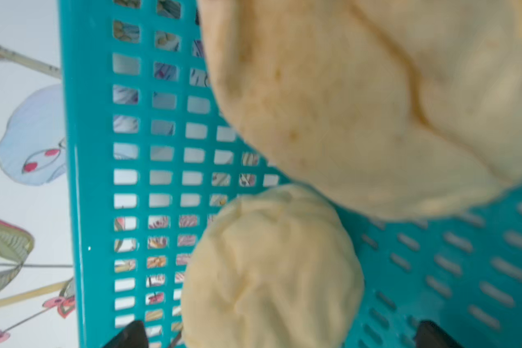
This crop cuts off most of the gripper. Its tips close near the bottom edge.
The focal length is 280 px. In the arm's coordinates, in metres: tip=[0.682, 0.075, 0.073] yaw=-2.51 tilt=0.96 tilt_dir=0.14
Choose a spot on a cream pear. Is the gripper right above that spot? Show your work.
Cream pear: at (270, 282)
Spot straight below the gripper: (281, 339)
Gap right in the image ≈ 0.004 m
Gap up in the image ≈ 0.022 m
Image right, in the arm's axes = (cos(yaw), sin(yaw)) = (cos(-2.51), sin(-2.51)) = (-0.807, -0.590)
Image up, in the arm's axes = (-sin(yaw), cos(yaw)) = (0.590, -0.807)
Move = gap right × image right + gap up × image up = 0.004 × (-0.807, -0.590) + 0.022 × (0.590, -0.807) = (0.010, -0.020) m
New position = tip + move = (0.682, 0.075) + (0.010, -0.020) = (0.692, 0.055) m
Length of the move = √(0.010² + (-0.020)²) = 0.022 m
Lined up (within 0.02 m)? 0.022 ≥ 0.02, so no
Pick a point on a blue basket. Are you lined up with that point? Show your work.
Blue basket: at (91, 117)
Spot straight below the gripper: (281, 339)
Gap right in the image ≈ -0.056 m
Gap up in the image ≈ 0.072 m
Image right, in the arm's axes = (cos(yaw), sin(yaw)) = (cos(-2.51), sin(-2.51)) = (-0.807, -0.590)
Image up, in the arm's axes = (-sin(yaw), cos(yaw)) = (0.590, -0.807)
Move = gap right × image right + gap up × image up = -0.056 × (-0.807, -0.590) + 0.072 × (0.590, -0.807) = (0.088, -0.025) m
New position = tip + move = (0.682, 0.075) + (0.088, -0.025) = (0.770, 0.050) m
Length of the move = √(0.088² + (-0.025)²) = 0.091 m
Lined up (within 0.02 m)? 0.091 ≥ 0.02, so no
